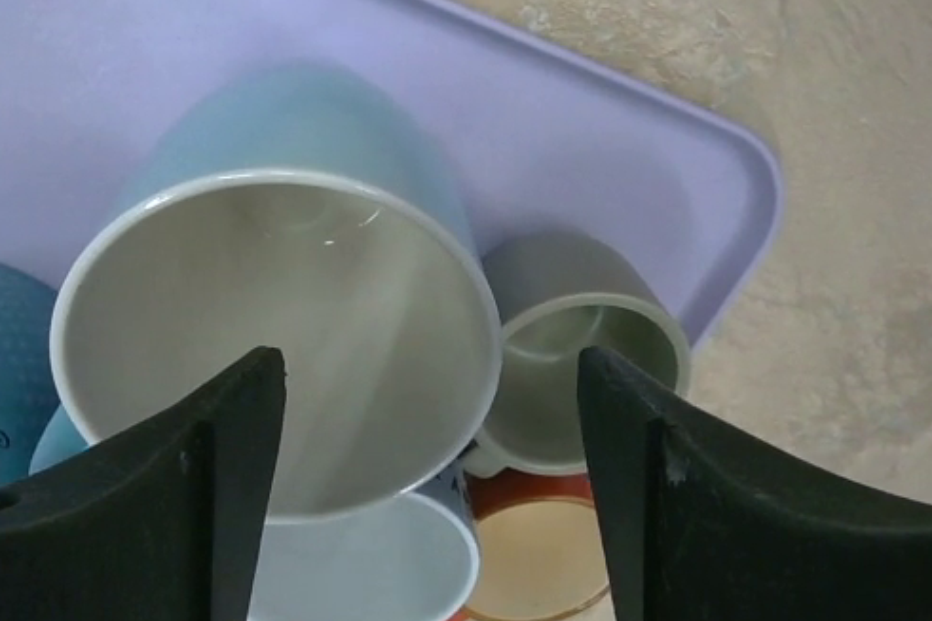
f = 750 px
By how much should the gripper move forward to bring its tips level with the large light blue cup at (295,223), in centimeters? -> 7.8 centimeters
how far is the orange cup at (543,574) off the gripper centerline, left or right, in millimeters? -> Right: 41 millimeters
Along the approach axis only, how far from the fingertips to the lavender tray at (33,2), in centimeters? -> 10.0 centimeters
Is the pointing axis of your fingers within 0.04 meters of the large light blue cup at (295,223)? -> No
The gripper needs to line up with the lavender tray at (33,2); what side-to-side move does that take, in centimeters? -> Left: 10.6 centimeters
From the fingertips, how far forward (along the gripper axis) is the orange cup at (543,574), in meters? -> 0.005 meters
